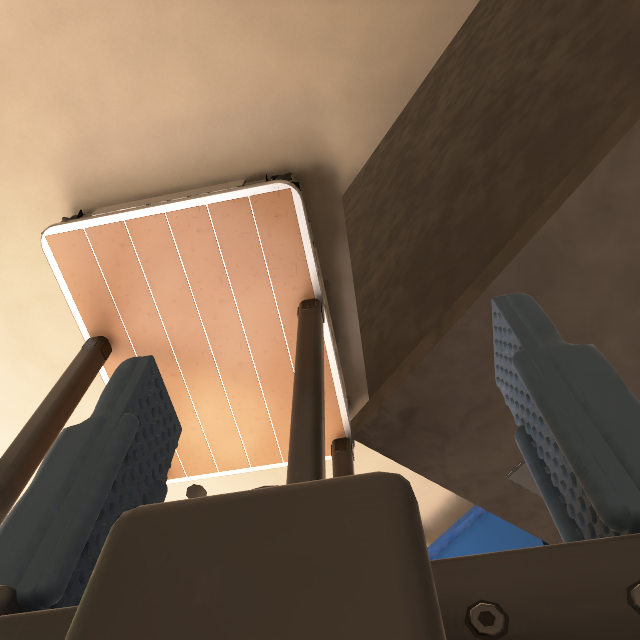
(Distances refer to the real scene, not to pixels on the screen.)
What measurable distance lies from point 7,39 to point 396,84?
0.80 metres

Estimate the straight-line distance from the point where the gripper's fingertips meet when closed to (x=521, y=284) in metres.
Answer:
0.32

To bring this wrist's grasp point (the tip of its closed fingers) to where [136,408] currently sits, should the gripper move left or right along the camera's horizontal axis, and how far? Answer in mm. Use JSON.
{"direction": "left", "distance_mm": 48}

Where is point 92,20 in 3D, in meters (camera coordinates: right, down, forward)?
(-0.456, -0.601, 1.097)

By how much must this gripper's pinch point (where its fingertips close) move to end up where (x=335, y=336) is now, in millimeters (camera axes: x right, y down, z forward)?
(39, 30, 1287)

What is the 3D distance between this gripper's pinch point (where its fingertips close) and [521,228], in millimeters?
334

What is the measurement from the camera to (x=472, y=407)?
49.3 centimetres

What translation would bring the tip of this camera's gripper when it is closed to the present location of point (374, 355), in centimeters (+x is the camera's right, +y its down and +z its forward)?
(5.8, 2.6, 44.5)

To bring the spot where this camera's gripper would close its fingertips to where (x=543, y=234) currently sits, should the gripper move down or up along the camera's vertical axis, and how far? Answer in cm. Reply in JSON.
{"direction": "up", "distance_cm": 7.9}

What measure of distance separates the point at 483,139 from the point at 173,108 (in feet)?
2.52

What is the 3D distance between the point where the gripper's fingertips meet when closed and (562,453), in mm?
70

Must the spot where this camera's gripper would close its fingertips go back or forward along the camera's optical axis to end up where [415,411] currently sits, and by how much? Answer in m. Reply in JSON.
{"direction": "forward", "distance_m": 0.337}

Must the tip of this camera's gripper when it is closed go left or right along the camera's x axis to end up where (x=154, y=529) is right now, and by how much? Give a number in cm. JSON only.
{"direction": "left", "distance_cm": 1.8}

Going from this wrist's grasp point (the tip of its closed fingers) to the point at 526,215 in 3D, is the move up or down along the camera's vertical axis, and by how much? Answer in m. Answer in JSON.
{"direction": "up", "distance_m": 0.104}

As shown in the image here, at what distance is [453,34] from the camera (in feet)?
3.64

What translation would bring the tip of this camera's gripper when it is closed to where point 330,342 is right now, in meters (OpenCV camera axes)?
(0.023, 0.040, 1.134)

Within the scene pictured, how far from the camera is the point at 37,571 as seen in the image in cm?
9.3

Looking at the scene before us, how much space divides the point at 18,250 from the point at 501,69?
1.16 metres

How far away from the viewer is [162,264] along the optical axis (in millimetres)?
1196

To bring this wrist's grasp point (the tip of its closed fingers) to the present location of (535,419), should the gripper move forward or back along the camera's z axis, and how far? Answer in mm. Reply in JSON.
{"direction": "back", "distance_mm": 35}
